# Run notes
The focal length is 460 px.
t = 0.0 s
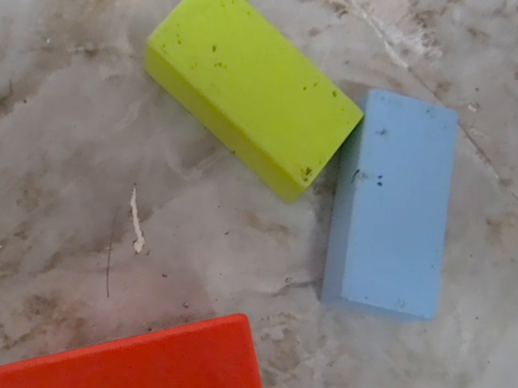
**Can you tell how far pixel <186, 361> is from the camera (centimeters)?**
Roughly 10.1 cm.

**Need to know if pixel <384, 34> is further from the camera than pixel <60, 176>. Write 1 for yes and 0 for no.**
1

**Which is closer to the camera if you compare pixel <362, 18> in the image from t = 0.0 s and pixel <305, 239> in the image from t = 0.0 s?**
Pixel <305, 239> in the image from t = 0.0 s is closer to the camera.

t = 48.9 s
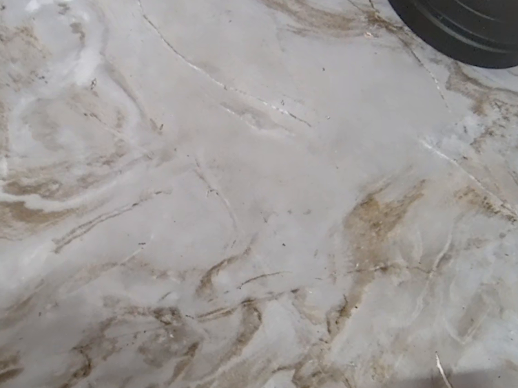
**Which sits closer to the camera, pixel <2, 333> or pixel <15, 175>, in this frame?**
pixel <2, 333>

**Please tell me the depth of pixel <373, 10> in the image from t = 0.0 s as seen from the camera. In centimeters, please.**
Roughly 18.2 cm.

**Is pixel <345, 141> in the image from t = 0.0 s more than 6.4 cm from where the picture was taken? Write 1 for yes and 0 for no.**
1

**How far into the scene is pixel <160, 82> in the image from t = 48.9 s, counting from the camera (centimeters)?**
Depth: 23.7 cm.

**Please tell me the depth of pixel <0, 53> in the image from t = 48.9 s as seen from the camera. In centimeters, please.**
Somewhere near 21.3 cm.

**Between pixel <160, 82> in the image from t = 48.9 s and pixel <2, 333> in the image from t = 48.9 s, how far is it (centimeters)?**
~13.5 cm

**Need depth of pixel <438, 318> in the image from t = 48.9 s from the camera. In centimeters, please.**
22.7 cm from the camera.

